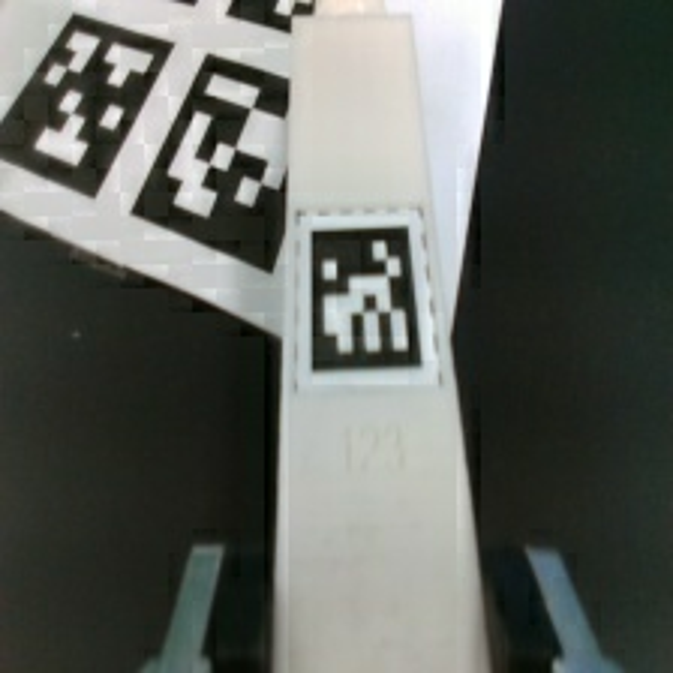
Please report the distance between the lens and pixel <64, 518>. Around 11.2cm.
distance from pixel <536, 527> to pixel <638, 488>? Around 2.4cm.
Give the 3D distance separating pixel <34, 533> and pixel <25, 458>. Around 1.3cm.
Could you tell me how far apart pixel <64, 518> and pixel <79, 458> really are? Around 0.9cm.
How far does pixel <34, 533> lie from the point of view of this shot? Around 11.1cm.
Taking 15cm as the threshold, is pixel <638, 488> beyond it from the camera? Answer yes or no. No.
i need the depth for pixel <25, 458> Around 11.9cm.
